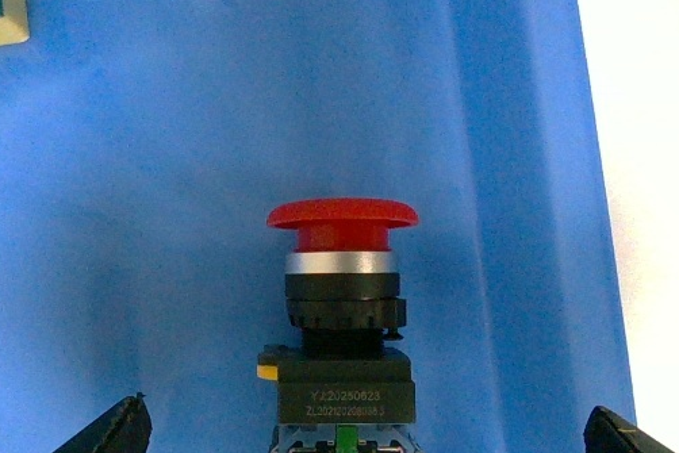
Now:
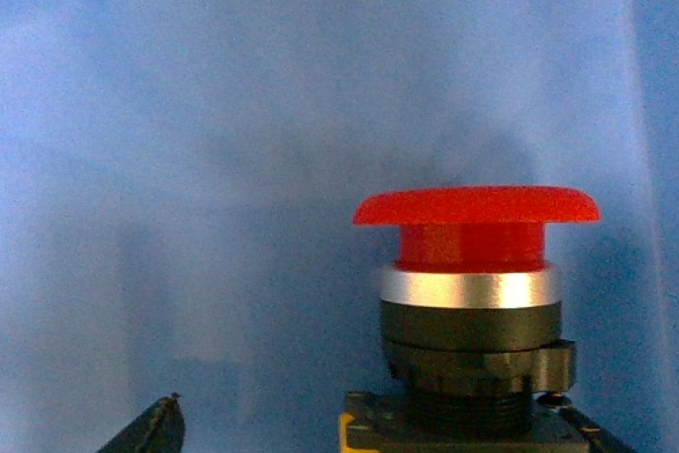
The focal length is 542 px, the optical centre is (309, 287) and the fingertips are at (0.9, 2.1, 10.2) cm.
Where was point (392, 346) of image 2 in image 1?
[291, 303]
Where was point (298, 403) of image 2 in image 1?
[231, 355]
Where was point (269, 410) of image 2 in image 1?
[211, 359]
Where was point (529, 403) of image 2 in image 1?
[378, 339]
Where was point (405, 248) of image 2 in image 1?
[300, 239]
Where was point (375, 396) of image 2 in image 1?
[285, 346]
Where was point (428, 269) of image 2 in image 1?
[314, 251]
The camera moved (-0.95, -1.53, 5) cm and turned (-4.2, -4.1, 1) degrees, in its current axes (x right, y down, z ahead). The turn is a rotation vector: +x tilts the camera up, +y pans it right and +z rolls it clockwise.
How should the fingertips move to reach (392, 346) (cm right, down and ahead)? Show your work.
Same point in image 1: (291, 303)
Lens distortion: small
With the camera's turn undone = (291, 303) rotated by (4.2, 4.1, -1) degrees = (330, 263)
Shift in y = 263 - 346 = -83 px
Pixels from centre = 263 - 287 = -24 px
Depth = (focal length * move down - pixels from centre * move ahead) / shift = (542 * (-1.53) - (-24) * 5) / (-83) = (-829.26 - (-120)) / (-83) = -709.26 / (-83) = 8.5 cm
Right of the camera = (x - centre x) * depth / focal length = (392 - 309) * 8.5 / 542 = 1.3 cm
Down from the camera = (y - centre y) * depth / focal length = (346 - 287) * 8.5 / 542 = 0.9 cm
From the fingertips = (right, down, depth) - fingertips = (1.3, 0.9, 8.5) - (0.9, 2.1, 10.2) = (0.4, -1.2, -1.7) cm
Between the fingers? no
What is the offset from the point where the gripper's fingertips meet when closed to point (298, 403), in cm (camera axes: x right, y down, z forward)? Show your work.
Same point in image 1: (231, 355)
Lens distortion: small
With the camera's turn undone = (231, 355) rotated by (4.2, 4.1, -1) degrees = (271, 316)
Shift in y = 316 - 403 = -87 px
Pixels from centre = 316 - 287 = 29 px
Depth = (focal length * move down - pixels from centre * move ahead) / shift = (542 * (-1.53) - 29 * 5) / (-87) = (-829.26 - 145) / (-87) = -974.26 / (-87) = 11.2 cm
Right of the camera = (x - centre x) * depth / focal length = (298 - 309) * 11.2 / 542 = -0.2 cm
Down from the camera = (y - centre y) * depth / focal length = (403 - 287) * 11.2 / 542 = 2.4 cm
From the fingertips = (right, down, depth) - fingertips = (-0.2, 2.4, 11.2) - (0.9, 2.1, 10.2) = (-1.1, 0.3, 1.0) cm
Between the fingers? maybe
